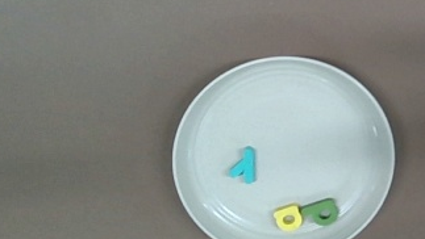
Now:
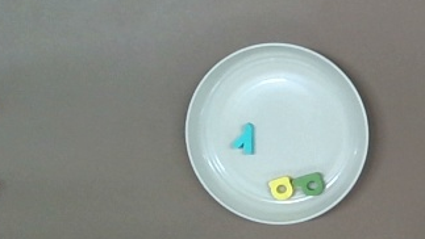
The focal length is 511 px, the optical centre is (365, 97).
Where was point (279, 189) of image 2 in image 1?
[286, 220]
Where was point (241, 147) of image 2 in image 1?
[240, 175]
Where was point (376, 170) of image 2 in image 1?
[396, 191]
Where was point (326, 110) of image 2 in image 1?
[342, 130]
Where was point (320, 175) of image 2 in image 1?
[333, 201]
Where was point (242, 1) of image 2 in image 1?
[237, 0]
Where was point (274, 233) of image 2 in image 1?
out of view
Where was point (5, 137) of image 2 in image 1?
out of view
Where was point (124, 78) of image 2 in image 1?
[82, 95]
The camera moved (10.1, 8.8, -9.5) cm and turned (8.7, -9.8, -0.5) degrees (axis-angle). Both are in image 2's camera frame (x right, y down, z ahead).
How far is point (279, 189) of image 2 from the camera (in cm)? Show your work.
In image 1: (286, 220)
Lens distortion: small
With the camera's turn undone = (286, 220) rotated by (-8.7, 9.8, 0.5) degrees = (371, 304)
Parallax in y = 304 - 189 = 115 px
Pixels from centre = 304 - 97 = 207 px
Depth = (focal length * move down - pixels from centre * move ahead) / parallax = (511 * 8.8 - 207 * (-9.5)) / 115 = (4496.8 - (-1966.5)) / 115 = 6463.3 / 115 = 56.2 cm
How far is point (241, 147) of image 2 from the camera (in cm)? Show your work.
In image 1: (240, 175)
Lens distortion: small
With the camera's turn undone = (240, 175) rotated by (-8.7, 9.8, 0.5) degrees = (326, 253)
Parallax in y = 253 - 147 = 106 px
Pixels from centre = 253 - 97 = 156 px
Depth = (focal length * move down - pixels from centre * move ahead) / parallax = (511 * 8.8 - 156 * (-9.5)) / 106 = (4496.8 - (-1482)) / 106 = 5978.8 / 106 = 56.4 cm
